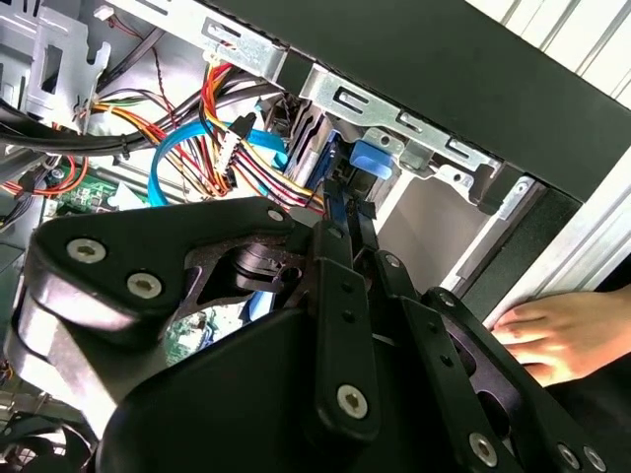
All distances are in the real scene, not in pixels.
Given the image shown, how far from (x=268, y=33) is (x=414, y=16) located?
1.83 inches

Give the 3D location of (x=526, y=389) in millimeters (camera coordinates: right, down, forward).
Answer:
(51, 37, 92)

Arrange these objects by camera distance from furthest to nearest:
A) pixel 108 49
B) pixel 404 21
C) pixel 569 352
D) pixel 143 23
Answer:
1. pixel 569 352
2. pixel 143 23
3. pixel 108 49
4. pixel 404 21

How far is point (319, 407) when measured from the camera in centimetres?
6.1

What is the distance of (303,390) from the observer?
0.070 metres

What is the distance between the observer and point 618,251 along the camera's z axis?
394 mm

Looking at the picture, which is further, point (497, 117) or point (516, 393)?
point (497, 117)

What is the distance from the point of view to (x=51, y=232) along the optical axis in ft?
0.226

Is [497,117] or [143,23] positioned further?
[143,23]

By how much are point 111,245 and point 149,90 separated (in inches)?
9.70

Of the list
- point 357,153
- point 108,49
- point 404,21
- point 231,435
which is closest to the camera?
point 231,435

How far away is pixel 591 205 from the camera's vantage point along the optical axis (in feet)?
1.198

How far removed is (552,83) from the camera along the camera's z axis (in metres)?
0.135

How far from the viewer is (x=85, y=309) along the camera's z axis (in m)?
0.065

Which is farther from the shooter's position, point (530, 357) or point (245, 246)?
point (530, 357)

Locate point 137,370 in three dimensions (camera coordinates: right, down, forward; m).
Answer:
(-0.030, 0.023, 0.066)

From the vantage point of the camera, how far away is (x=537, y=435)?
0.081 metres

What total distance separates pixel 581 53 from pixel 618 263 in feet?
0.743

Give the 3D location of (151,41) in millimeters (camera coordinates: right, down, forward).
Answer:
(-108, -128, 257)

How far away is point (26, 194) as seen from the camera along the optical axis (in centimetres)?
25.8

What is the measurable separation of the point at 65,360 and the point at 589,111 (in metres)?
0.174

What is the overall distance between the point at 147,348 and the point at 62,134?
0.207 metres

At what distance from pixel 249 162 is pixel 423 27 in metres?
0.083
